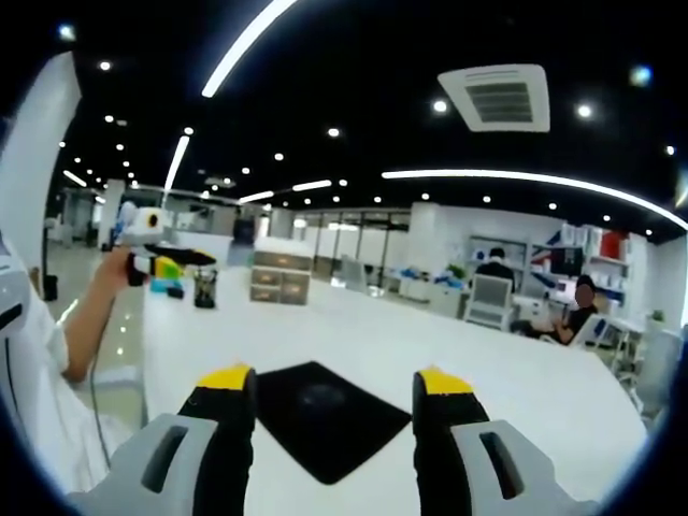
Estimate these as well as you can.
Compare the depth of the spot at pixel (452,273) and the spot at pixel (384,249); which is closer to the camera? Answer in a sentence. Comparing how far the spot at pixel (452,273) and the spot at pixel (384,249) are from the camera, the nearer is the spot at pixel (452,273).
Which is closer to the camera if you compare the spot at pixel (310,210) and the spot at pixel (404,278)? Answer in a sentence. Looking at the spot at pixel (310,210) and the spot at pixel (404,278), what sits nearer the lens is the spot at pixel (404,278).
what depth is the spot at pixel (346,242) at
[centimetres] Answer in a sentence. The range from the camera to the spot at pixel (346,242) is 622 centimeters.
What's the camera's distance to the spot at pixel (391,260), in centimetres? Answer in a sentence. Looking through the camera, the spot at pixel (391,260) is about 576 centimeters away.
